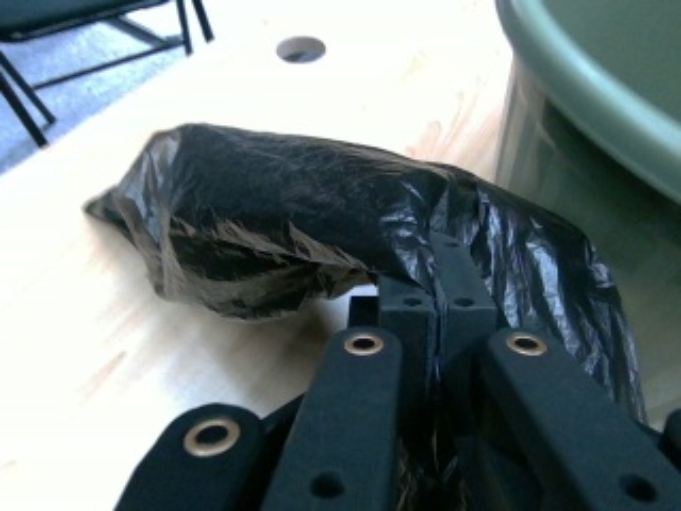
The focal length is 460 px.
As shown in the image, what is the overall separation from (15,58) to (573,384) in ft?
6.204

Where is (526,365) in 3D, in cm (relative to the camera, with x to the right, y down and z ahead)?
(2.7, 1.6, 6.6)

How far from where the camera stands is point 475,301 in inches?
3.15

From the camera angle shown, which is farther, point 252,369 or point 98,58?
point 98,58

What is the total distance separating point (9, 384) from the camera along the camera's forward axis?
0.275m

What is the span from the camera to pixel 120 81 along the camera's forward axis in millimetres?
1473

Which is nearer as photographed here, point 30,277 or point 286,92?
point 30,277

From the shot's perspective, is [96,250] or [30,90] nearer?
[96,250]

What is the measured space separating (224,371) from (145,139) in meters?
0.220

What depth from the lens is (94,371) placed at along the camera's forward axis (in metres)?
0.277

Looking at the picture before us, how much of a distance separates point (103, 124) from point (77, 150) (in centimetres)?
3.3

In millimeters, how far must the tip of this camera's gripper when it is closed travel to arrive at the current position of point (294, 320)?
187

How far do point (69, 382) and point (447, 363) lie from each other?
0.872 ft

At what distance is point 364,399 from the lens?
6.1 cm

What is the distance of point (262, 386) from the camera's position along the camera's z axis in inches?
10.48

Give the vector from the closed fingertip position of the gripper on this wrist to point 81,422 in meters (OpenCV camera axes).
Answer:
(-0.159, 0.085, 0.149)

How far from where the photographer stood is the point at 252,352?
0.916 feet

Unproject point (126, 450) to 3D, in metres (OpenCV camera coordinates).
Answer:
(-0.112, 0.103, 0.251)

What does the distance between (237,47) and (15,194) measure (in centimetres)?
23.8

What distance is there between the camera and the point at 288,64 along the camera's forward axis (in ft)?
1.462

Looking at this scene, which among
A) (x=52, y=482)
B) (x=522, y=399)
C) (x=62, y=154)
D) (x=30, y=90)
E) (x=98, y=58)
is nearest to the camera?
(x=522, y=399)

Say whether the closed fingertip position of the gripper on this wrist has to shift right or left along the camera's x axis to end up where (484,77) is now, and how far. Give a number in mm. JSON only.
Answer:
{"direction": "right", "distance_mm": 118}

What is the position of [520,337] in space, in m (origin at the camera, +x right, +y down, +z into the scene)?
(0.029, 0.013, 0.073)

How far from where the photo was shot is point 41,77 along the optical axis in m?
1.446

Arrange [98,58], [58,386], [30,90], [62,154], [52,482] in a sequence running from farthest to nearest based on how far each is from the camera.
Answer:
[98,58], [30,90], [62,154], [58,386], [52,482]

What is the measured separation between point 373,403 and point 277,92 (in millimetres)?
403

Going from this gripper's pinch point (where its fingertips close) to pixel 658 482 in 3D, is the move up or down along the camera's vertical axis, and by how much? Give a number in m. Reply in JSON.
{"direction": "down", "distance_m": 0.017}
